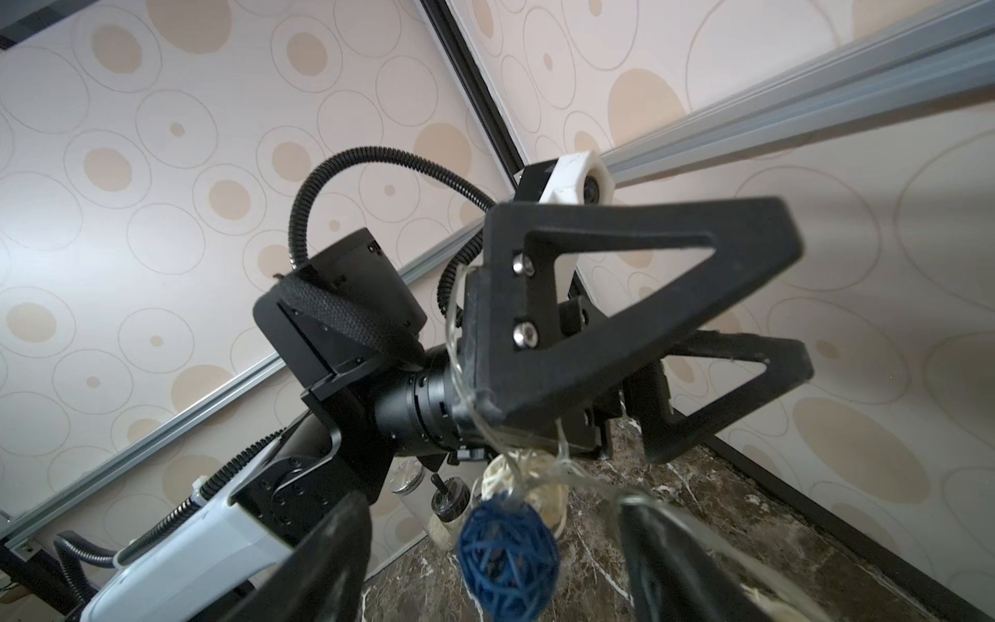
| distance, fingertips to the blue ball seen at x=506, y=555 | 0.4 in |
